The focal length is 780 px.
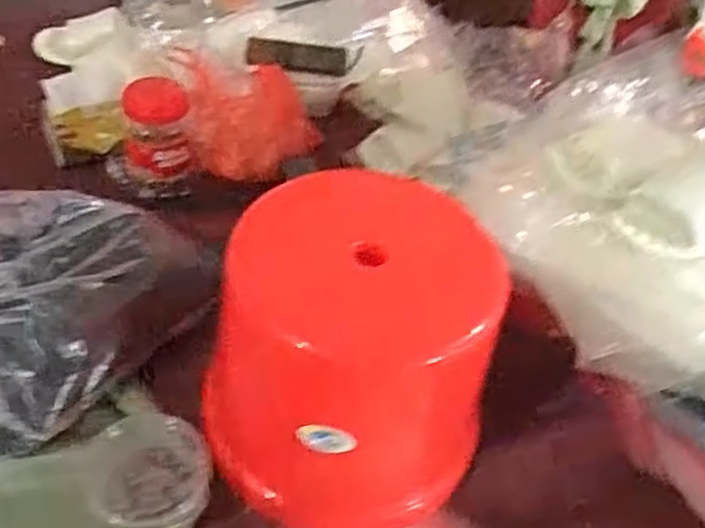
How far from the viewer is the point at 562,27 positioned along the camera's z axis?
1145mm

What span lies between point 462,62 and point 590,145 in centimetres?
41.0

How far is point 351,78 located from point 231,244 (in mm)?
535

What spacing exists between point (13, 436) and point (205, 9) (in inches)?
29.92

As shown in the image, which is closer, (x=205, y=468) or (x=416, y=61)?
(x=205, y=468)

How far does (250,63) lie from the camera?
118.3cm

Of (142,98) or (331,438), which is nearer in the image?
(331,438)

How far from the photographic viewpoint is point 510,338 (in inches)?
36.83

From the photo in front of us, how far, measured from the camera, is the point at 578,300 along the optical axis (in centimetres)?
67.5

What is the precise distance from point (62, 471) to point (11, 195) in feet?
1.14

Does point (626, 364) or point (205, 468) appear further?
point (205, 468)

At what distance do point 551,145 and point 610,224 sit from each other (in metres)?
0.13

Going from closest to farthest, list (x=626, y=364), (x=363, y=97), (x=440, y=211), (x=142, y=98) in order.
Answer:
1. (x=626, y=364)
2. (x=440, y=211)
3. (x=142, y=98)
4. (x=363, y=97)

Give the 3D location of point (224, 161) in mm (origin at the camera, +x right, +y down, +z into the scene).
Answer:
(-180, -142, 1079)

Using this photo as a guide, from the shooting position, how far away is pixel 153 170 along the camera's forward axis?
3.250ft

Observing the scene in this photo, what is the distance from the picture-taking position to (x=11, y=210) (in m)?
0.89

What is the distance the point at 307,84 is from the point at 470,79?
0.812 feet

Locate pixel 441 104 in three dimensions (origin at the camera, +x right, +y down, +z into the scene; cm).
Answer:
(13.6, -24.8, 123.8)

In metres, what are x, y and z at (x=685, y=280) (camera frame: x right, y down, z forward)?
(0.280, 0.015, 0.675)

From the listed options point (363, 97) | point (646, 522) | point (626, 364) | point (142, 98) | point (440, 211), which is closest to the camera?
point (626, 364)

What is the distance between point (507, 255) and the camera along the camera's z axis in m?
0.70

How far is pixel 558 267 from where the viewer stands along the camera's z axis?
69.2 cm

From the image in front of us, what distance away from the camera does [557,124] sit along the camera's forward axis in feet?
2.79
